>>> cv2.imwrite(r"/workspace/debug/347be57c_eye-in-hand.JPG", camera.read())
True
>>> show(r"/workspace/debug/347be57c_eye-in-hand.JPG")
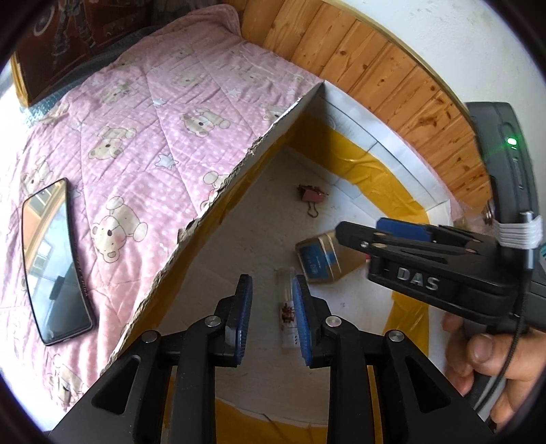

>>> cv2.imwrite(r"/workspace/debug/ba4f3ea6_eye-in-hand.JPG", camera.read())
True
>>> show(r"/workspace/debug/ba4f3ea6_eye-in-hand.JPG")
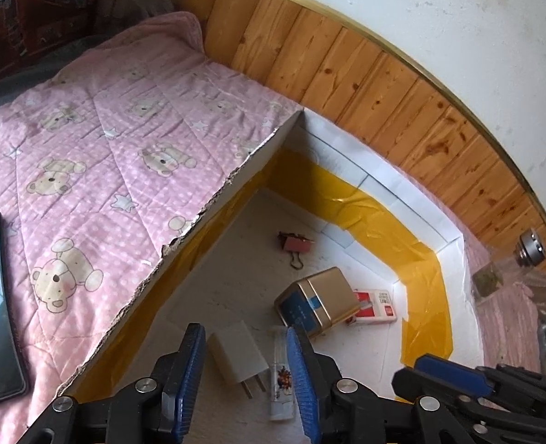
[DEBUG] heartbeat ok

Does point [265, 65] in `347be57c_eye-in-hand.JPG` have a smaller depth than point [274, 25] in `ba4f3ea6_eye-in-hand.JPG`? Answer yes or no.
yes

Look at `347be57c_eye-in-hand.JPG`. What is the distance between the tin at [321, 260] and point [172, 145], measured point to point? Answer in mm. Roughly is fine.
approximately 211 millimetres

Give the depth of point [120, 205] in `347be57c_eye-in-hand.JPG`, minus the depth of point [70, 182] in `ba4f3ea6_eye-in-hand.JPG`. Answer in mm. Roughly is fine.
-58 millimetres

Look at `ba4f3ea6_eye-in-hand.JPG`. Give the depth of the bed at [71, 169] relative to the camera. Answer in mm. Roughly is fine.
approximately 241 millimetres

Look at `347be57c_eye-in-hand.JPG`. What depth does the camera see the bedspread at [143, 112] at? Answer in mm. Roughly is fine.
approximately 223 millimetres

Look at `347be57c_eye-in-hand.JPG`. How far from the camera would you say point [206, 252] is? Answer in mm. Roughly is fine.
approximately 191 millimetres

